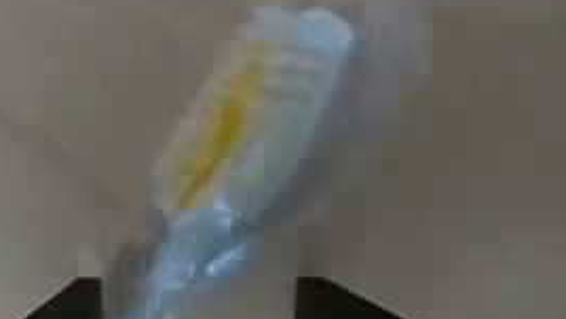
What distance separates the orange-bristled brush near column 233, row 165 from the camera?
Options: 0.051 m | 0.215 m | 0.105 m | 0.441 m
Answer:
0.105 m
How much distance lies between the orange-bristled brush near column 233, row 165 and the spot at column 446, row 115, point to point?
Options: 0.032 m | 0.021 m
Answer:
0.032 m
Where along the depth axis is the spot at column 419, row 241, counting from the camera?
Options: 0.026 m | 0.247 m | 0.116 m | 0.055 m
Answer:
0.116 m
the depth at the spot at column 224, row 275?
Options: 0.170 m | 0.114 m | 0.051 m | 0.077 m
Answer:
0.114 m
How far back from the lens is the spot at column 102, row 68?
Options: 0.097 m | 0.138 m | 0.197 m
Answer:
0.097 m
Estimate how far from the lens the spot at column 144, row 258 is.
Options: 0.525 m | 0.242 m | 0.112 m
Answer:
0.112 m
From the camera, how far is the spot at column 406, row 248?
Options: 0.070 m | 0.117 m
Answer:
0.117 m
From where this photo was taken, how far away is the spot at column 387, row 79?
Options: 0.103 m | 0.205 m
Answer:
0.103 m
